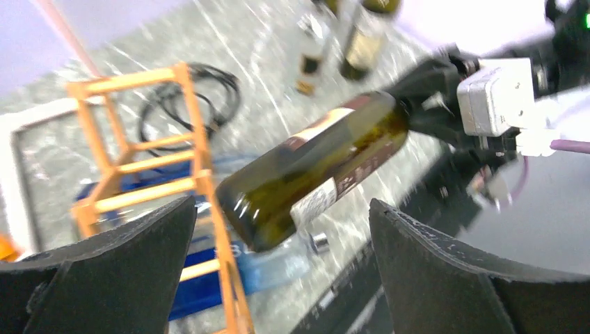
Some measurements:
(1) Suppose someone pokes the rack located at (107, 198) so it slides right in the picture; does it go away from the centre or toward the centre of the frame?
Solution: Toward the centre.
(2) After flipping this image so top swaps with bottom, is the rack located at (107, 198) on the left or right?
Solution: Left.
